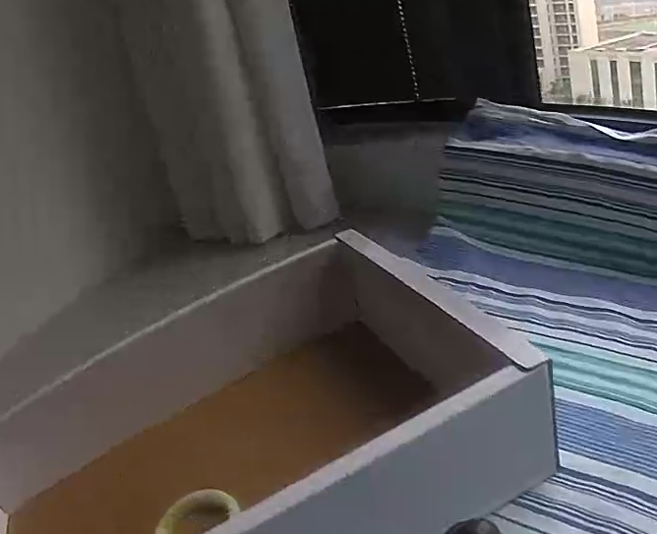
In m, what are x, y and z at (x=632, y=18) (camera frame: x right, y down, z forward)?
(0.361, -0.347, 0.670)

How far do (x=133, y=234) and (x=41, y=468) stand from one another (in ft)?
2.12

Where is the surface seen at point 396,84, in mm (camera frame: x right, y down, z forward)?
(100, -310, 983)

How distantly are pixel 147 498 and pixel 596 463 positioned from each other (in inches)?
15.11

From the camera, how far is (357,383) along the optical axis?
55.2cm

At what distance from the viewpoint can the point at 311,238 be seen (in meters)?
0.94

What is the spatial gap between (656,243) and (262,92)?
1.958ft

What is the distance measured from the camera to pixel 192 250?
107.1cm

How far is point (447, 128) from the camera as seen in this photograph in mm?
839

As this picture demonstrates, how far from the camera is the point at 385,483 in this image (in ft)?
1.07

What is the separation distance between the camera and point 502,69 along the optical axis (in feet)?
2.68

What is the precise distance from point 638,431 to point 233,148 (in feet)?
2.36

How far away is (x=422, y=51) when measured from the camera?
911 mm

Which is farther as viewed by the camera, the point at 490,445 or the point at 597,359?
the point at 597,359

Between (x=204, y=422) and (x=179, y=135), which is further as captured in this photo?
(x=179, y=135)

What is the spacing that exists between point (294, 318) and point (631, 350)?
1.094 ft

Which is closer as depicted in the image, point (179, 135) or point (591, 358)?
point (591, 358)

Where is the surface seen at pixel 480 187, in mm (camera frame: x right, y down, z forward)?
(184, -103, 738)

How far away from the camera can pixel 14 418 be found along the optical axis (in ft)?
1.74

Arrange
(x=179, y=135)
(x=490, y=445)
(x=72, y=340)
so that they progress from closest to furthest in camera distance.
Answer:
1. (x=490, y=445)
2. (x=72, y=340)
3. (x=179, y=135)

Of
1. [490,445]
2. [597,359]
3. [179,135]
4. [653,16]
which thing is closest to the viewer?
[490,445]

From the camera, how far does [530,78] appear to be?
0.80 m

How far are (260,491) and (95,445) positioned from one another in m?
0.22
